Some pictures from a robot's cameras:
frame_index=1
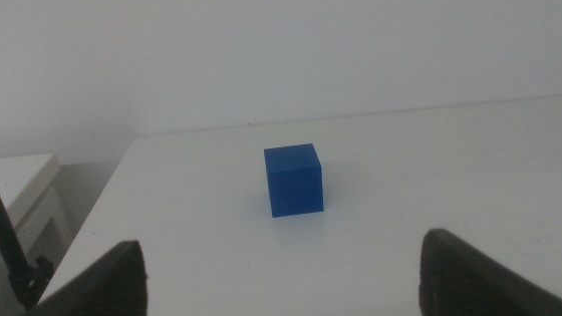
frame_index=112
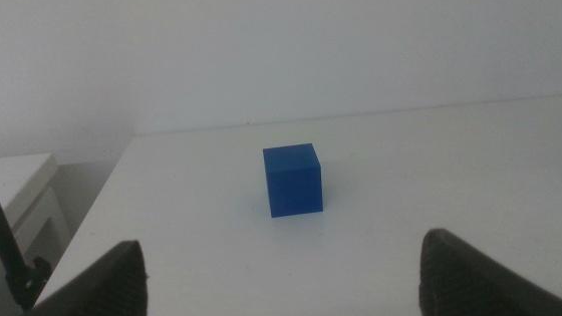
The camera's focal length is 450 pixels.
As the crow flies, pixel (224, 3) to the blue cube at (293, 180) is 27.1 cm.
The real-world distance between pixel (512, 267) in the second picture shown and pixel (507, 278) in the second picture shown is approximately 30.4 cm.
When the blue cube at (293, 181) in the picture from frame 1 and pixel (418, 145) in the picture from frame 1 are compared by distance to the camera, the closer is the blue cube at (293, 181) in the picture from frame 1.
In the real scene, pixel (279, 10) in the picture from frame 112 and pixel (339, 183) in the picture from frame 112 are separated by 23.7 cm, point to point.
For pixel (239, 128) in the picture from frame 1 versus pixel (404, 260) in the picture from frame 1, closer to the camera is pixel (404, 260) in the picture from frame 1.
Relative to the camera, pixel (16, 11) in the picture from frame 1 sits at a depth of 55.6 cm.
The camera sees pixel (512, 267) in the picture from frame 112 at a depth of 35.7 cm.
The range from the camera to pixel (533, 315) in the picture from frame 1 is 7.7 cm.
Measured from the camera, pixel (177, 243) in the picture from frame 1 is 42.4 cm away.
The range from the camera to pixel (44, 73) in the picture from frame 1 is 59.4 cm.
